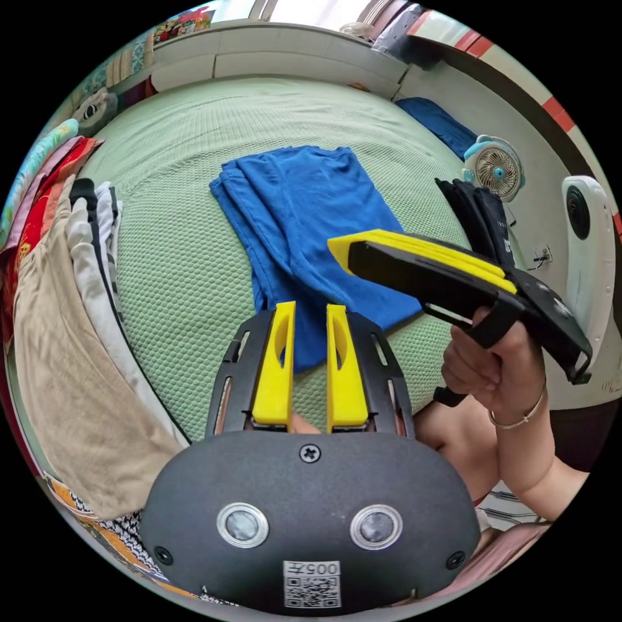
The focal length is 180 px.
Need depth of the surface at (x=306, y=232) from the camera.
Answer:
9.9 inches
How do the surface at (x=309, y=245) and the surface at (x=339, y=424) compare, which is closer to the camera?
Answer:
the surface at (x=339, y=424)
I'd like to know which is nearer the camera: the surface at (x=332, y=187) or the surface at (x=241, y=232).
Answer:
the surface at (x=241, y=232)
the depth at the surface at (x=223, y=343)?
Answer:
8.5 inches
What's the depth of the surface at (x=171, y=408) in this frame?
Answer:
7.0 inches
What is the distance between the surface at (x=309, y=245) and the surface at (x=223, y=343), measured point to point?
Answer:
6.9 inches
